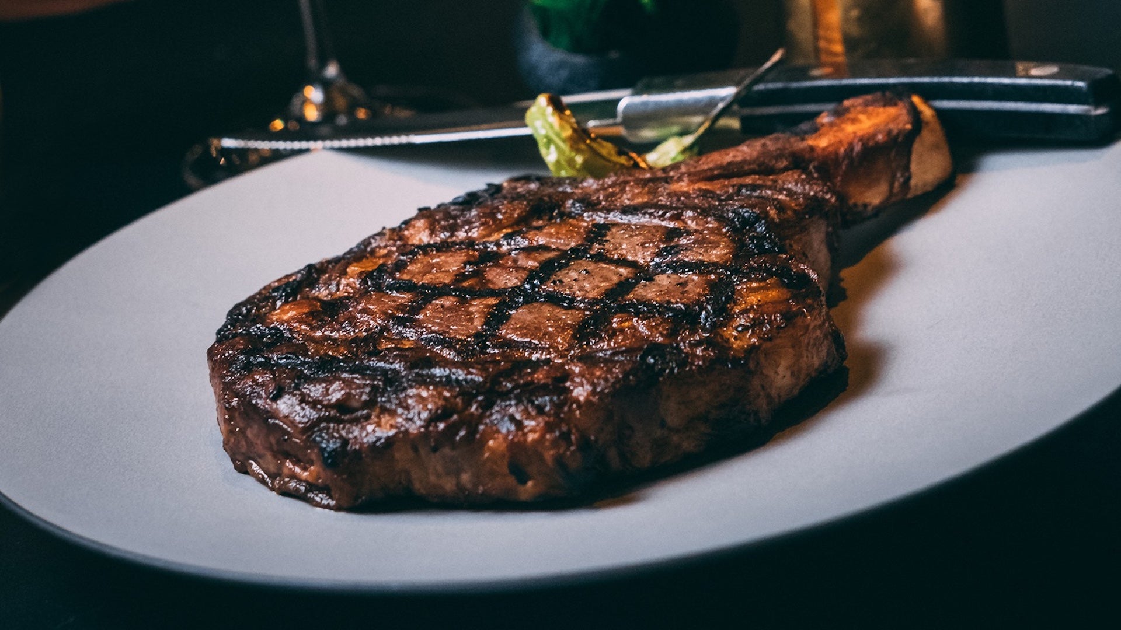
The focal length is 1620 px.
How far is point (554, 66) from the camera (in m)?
0.692
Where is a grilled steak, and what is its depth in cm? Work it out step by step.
Location: (561, 319)
Opposite edges: (225, 437), (943, 174)
Span in the image = √((943 − 225)² + (437 − 174)²) = 765 px
True span ≈ 19.4 cm
Depth = focal length × true span ÷ span in the image = 1620 × 19.4 ÷ 765 = 41.1 cm
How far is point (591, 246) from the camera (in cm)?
44.7
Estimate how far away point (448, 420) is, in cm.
38.5
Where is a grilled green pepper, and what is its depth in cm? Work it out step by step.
Location: (587, 146)
Opposite edges: (526, 123), (689, 155)
Span in the image = √((689 − 526)² + (155 − 123)²) = 166 px
True span ≈ 5.5 cm
Depth = focal length × true span ÷ span in the image = 1620 × 5.5 ÷ 166 = 53.7 cm
